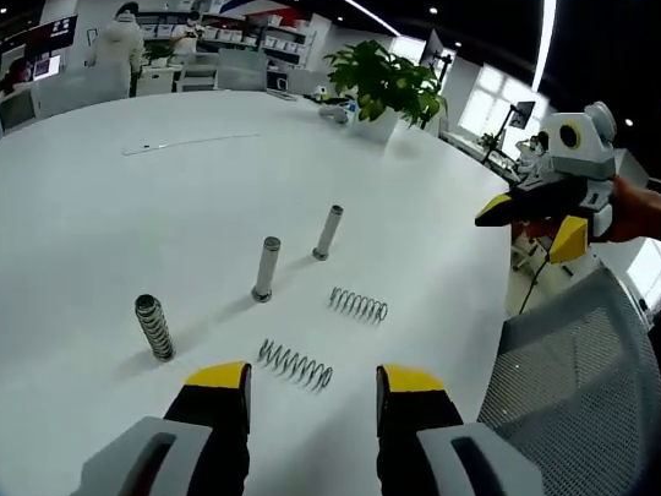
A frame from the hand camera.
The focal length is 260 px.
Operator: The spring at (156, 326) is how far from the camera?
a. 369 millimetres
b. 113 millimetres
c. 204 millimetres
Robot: b. 113 millimetres
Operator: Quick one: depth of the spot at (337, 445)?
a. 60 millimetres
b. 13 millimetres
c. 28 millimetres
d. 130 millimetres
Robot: d. 130 millimetres
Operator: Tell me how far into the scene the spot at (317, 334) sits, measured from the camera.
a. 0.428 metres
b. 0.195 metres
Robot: b. 0.195 metres
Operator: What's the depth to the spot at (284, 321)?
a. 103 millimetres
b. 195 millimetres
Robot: b. 195 millimetres
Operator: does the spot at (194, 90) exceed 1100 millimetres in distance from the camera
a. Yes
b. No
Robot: a. Yes
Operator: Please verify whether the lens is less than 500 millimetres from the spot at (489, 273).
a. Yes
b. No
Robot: a. Yes
